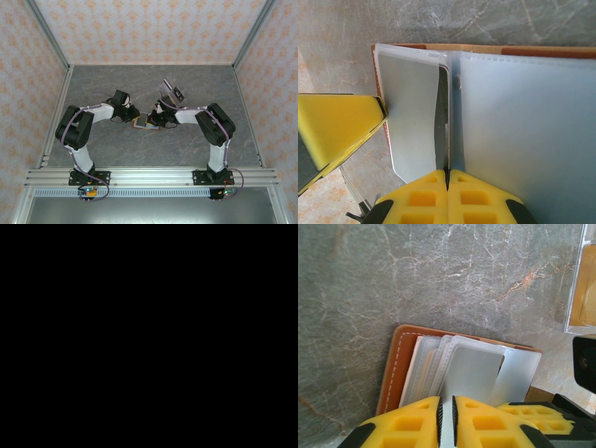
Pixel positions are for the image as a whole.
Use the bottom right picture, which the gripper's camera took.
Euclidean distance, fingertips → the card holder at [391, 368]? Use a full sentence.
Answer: From the end effector fingertips to the card holder at [391, 368] it is 0.03 metres.
